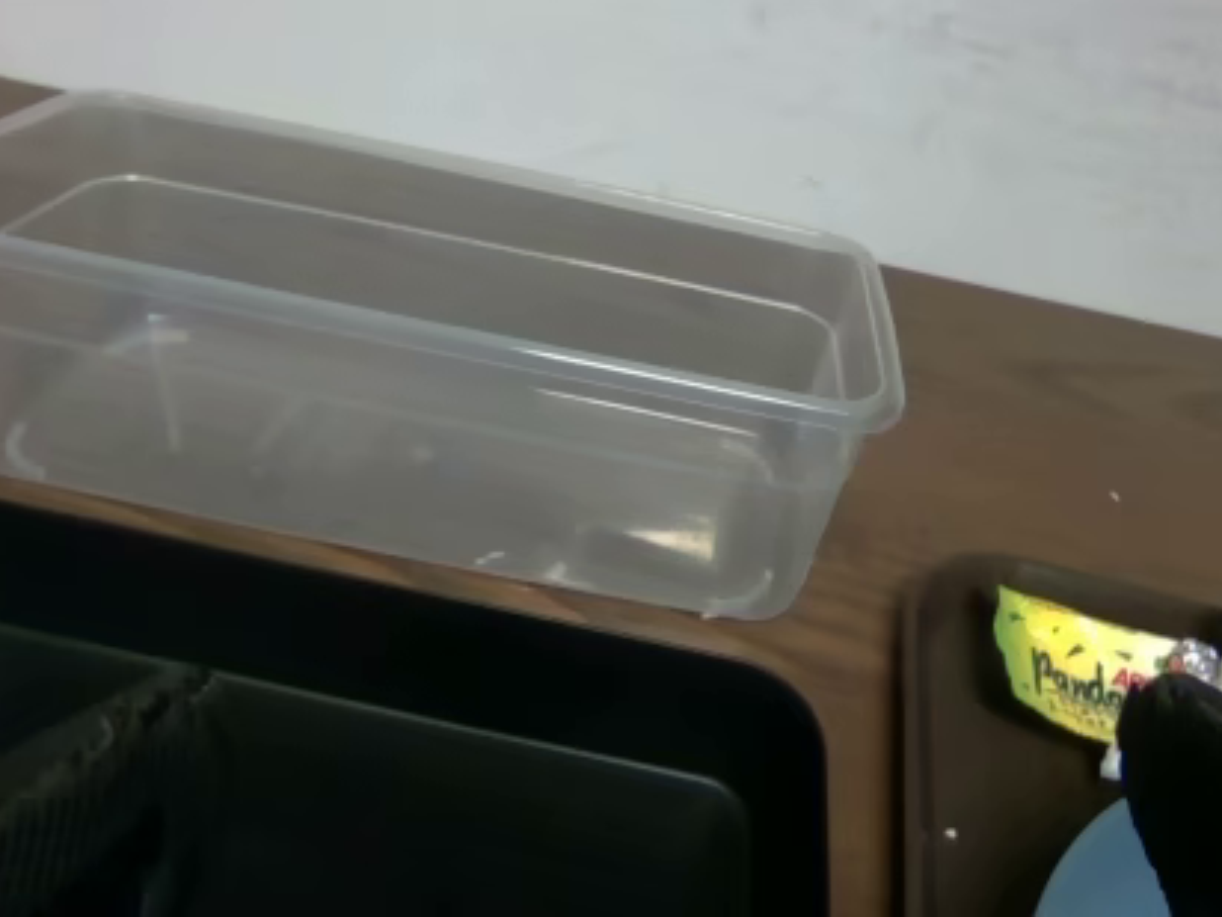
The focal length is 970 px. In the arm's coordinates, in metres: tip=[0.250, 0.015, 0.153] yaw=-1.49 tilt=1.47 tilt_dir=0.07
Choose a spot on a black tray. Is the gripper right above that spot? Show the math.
Black tray: pixel (502, 764)
Where the gripper would land: below the image
Gap right in the image: about -0.019 m
Gap up in the image: about 0.109 m
Image right, in the arm's axes = (cos(yaw), sin(yaw)) = (cos(-1.49), sin(-1.49)) = (0.081, -0.997)
Image up, in the arm's axes = (-sin(yaw), cos(yaw)) = (0.997, 0.081)
Move = gap right * image right + gap up * image up = -0.019 * (0.081, -0.997) + 0.109 * (0.997, 0.081) = (0.107, 0.028) m
Target = tip + move = (0.250, 0.015) + (0.107, 0.028) = (0.357, 0.043) m
Length of the move = sqrt(0.107^2 + 0.028^2) = 0.111 m
Lined up (within 0.02 m)? 0.111 >= 0.02, so no
